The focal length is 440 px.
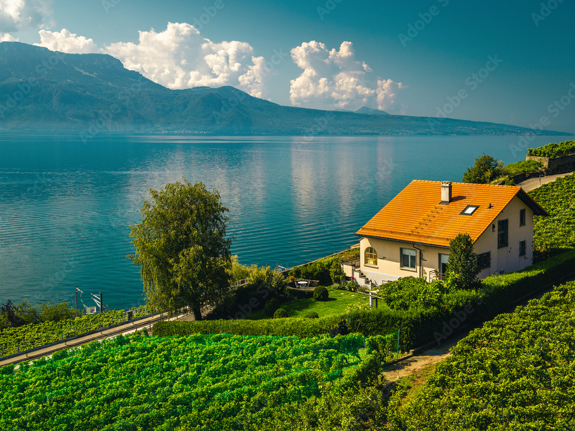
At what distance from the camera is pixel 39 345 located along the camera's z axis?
3028 cm

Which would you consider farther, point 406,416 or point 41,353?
point 41,353

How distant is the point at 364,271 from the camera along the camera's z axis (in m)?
35.2

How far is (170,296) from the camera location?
3215 cm

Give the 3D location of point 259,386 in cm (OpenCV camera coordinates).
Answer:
(-104, 642, 1664)

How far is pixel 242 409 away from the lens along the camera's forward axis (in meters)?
15.6

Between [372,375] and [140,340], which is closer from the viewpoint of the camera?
[372,375]

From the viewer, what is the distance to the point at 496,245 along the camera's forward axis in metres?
32.1

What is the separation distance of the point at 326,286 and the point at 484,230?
45.6 ft

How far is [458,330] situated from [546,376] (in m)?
7.70

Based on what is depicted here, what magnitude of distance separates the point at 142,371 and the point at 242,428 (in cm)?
739

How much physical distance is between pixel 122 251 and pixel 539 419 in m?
60.6

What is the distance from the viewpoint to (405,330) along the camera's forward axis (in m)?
21.0

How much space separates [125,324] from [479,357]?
2540 centimetres

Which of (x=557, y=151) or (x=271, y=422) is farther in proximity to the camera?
(x=557, y=151)

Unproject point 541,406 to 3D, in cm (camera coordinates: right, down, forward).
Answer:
(777, 587, 1363)

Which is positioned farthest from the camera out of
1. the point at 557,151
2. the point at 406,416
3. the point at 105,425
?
the point at 557,151

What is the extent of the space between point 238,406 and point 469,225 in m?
22.2

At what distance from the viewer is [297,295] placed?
35874 mm

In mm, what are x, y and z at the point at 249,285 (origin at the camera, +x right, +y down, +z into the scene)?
(-3101, 5673, 36027)

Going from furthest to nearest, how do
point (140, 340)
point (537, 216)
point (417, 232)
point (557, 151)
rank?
point (557, 151), point (537, 216), point (417, 232), point (140, 340)

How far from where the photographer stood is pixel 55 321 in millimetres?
39292

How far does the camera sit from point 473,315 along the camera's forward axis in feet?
78.3
